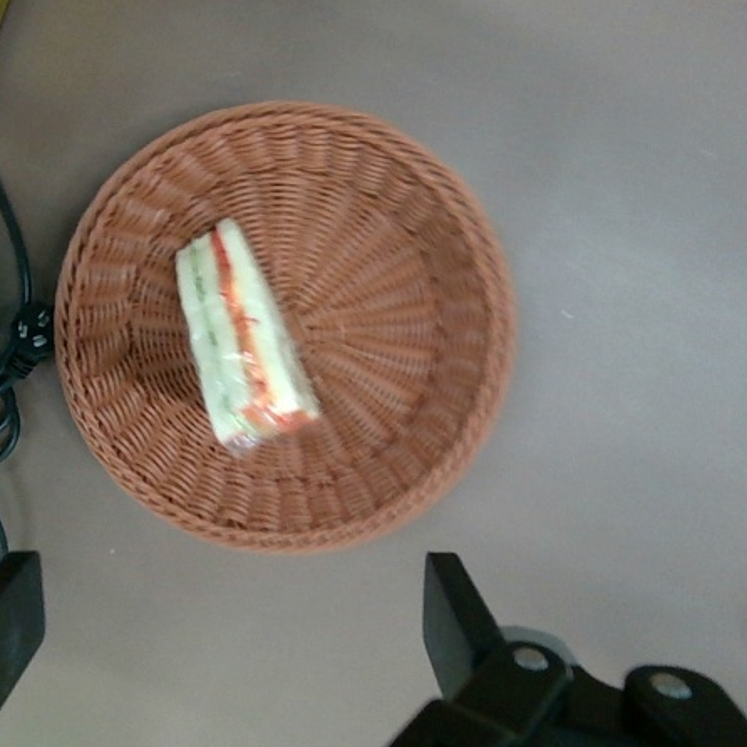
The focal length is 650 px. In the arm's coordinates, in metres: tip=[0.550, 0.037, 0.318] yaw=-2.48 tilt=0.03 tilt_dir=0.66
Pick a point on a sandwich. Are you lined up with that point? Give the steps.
Sandwich: at (242, 354)
Going straight down, the gripper lands at: (274, 393)
Offset right in the picture ≈ -0.019 m
Offset up in the picture ≈ 0.018 m
Picture right, in the arm's axes = (cos(yaw), sin(yaw)) = (cos(-2.48), sin(-2.48)) = (-0.789, -0.614)
Picture up, in the arm's axes = (-sin(yaw), cos(yaw)) = (0.614, -0.789)
Move = offset right × picture right + offset up × picture up = -0.019 × (-0.789, -0.614) + 0.018 × (0.614, -0.789) = (0.026, -0.003) m
Goal = tip + move = (0.550, 0.037) + (0.026, -0.003) = (0.576, 0.034) m
Length of the move = √(0.026² + (-0.003)²) = 0.026 m
Lined up (within 0.02 m)? 0.026 ≥ 0.02, so no
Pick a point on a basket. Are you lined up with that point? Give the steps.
Basket: at (417, 278)
Going straight down, the gripper lands at: (274, 393)
Offset right in the picture ≈ 0.093 m
Offset up in the picture ≈ 0.054 m
Picture right, in the arm's axes = (cos(yaw), sin(yaw)) = (cos(-2.48), sin(-2.48)) = (-0.789, -0.614)
Picture up, in the arm's axes = (-sin(yaw), cos(yaw)) = (0.614, -0.789)
Move = offset right × picture right + offset up × picture up = 0.093 × (-0.789, -0.614) + 0.054 × (0.614, -0.789) = (-0.040, -0.100) m
Goal = tip + move = (0.550, 0.037) + (-0.040, -0.100) = (0.510, -0.063) m
Length of the move = √((-0.040)² + (-0.100)²) = 0.108 m
Lined up (within 0.02 m)? 0.108 ≥ 0.02, so no
